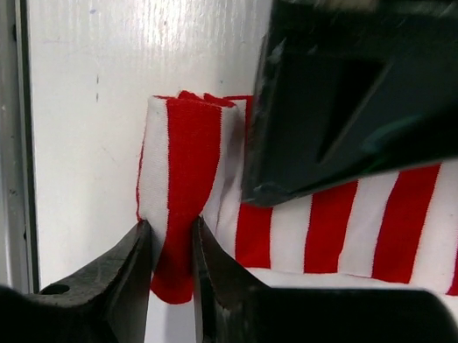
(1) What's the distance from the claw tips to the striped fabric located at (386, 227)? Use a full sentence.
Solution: Right now, the striped fabric is 3.7 inches from the gripper tips.
